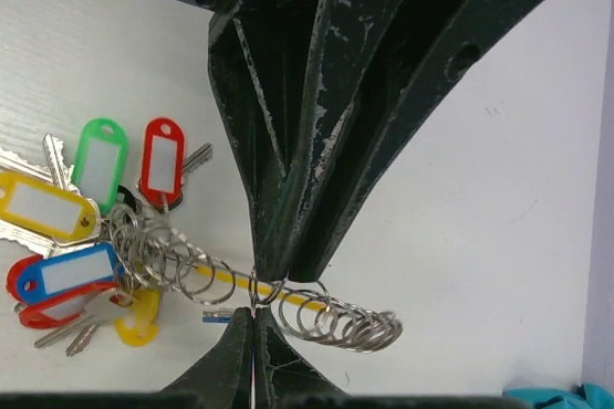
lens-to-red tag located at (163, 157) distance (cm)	23.3
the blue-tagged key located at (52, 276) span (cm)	4.6
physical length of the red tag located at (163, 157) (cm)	5.0
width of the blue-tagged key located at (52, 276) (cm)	1.7
